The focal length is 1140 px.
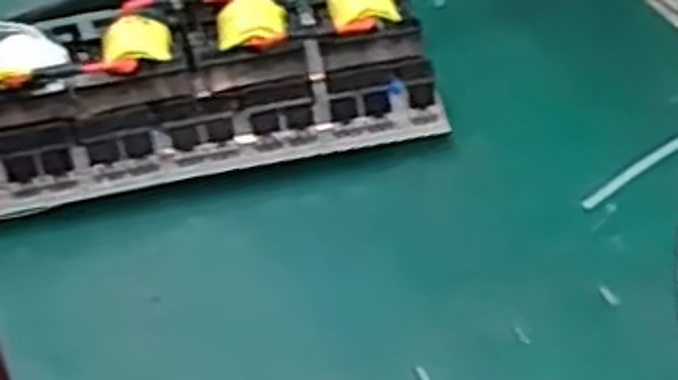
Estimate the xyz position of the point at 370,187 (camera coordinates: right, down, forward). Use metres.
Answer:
(0.016, -0.002, 0.577)

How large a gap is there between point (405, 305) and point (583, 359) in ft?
0.275

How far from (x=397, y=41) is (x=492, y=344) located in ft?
0.606

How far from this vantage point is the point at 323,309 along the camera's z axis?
0.518 meters

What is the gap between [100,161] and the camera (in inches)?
22.50

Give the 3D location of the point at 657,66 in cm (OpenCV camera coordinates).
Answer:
(17.4, -6.7, 60.6)

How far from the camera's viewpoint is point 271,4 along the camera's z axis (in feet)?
1.989

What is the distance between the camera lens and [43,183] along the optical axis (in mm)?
571

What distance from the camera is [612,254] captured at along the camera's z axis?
52.3 cm

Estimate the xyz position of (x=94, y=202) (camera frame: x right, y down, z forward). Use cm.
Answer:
(-11.8, 0.5, 57.5)

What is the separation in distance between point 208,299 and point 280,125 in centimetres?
9.7

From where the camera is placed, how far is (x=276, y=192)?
57.6 cm

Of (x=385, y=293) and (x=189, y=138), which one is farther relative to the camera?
(x=189, y=138)

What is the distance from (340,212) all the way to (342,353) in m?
0.091

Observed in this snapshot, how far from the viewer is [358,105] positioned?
0.575 m

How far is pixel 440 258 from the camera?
533mm

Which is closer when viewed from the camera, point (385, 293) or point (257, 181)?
point (385, 293)

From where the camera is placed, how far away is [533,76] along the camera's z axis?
62.2cm

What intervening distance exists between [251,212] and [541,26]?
0.205 meters

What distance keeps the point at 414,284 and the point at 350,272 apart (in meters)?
0.031

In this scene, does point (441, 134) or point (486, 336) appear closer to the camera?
point (486, 336)
